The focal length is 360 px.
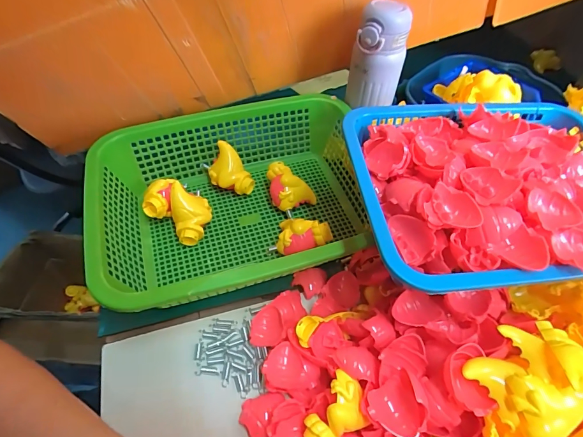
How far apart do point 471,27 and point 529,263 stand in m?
0.389

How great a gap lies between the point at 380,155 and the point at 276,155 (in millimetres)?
225

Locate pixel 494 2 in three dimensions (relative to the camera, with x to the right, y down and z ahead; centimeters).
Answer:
(27.4, -29.1, 48.1)

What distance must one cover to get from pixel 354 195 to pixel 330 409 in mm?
281

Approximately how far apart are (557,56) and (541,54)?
43 mm

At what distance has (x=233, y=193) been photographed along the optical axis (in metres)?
0.514

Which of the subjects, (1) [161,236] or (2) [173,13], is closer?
(2) [173,13]

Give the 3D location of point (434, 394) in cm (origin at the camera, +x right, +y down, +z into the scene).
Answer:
(12.0, 14.8, 30.1)

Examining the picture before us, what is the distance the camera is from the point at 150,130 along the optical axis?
469mm

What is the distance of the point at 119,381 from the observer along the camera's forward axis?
36.3 cm

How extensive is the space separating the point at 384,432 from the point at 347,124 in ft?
0.953

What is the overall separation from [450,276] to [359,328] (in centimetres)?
11.3

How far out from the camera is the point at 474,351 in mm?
303

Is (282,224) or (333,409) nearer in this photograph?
(333,409)

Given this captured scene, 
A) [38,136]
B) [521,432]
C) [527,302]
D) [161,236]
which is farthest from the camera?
[38,136]

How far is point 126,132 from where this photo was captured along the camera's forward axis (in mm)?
466

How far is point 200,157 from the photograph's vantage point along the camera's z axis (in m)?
0.519

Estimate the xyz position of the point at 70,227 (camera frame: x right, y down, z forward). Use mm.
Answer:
(-570, 24, 918)

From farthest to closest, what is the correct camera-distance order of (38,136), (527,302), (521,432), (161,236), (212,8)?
(38,136), (161,236), (212,8), (527,302), (521,432)

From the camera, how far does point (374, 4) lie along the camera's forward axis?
420 mm

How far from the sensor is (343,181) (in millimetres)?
520

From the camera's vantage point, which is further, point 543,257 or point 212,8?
point 212,8

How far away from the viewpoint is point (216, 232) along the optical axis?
48.3 cm
